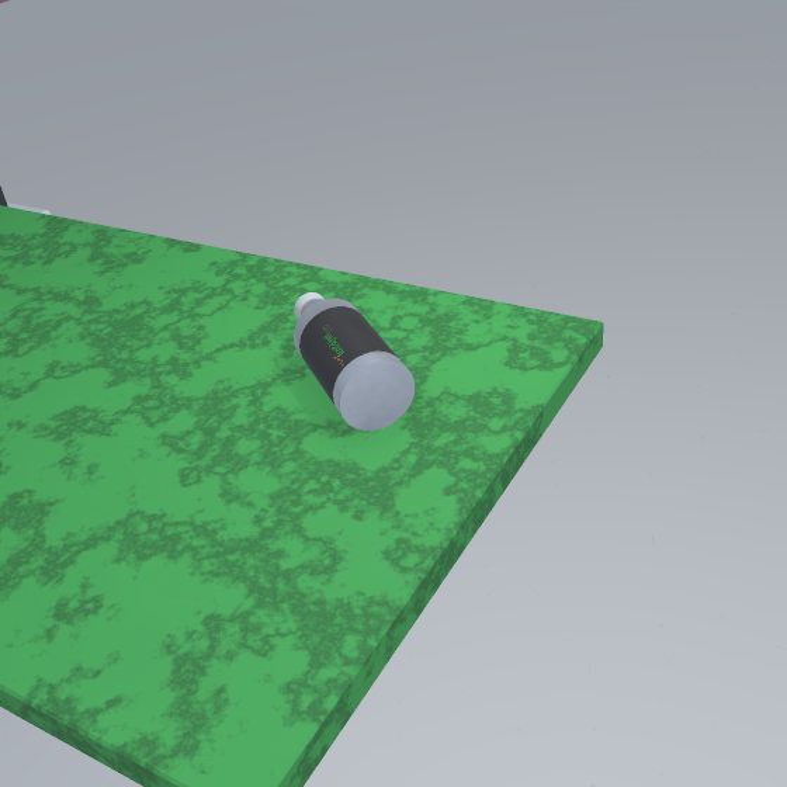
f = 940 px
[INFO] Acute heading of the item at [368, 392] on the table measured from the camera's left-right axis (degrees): 66 deg
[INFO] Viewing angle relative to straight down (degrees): 54 deg
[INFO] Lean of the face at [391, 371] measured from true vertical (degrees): 0 deg
